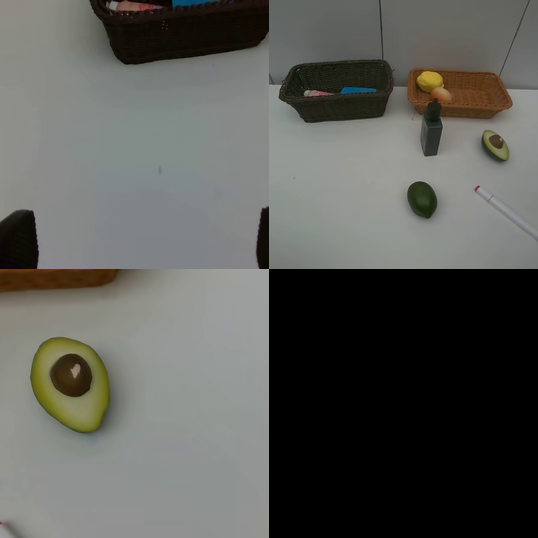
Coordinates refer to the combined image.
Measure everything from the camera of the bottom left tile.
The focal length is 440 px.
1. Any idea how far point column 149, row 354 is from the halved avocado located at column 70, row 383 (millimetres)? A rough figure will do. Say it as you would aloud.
ninety-five millimetres
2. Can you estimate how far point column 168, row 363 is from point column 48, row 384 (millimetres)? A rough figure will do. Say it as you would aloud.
one hundred eighteen millimetres
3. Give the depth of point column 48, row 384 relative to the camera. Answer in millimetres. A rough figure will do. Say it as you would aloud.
three hundred seventy-nine millimetres
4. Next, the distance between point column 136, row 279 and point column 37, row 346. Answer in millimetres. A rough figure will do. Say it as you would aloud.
one hundred twenty-eight millimetres
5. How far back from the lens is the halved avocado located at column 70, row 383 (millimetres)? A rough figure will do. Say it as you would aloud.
three hundred seventy-four millimetres
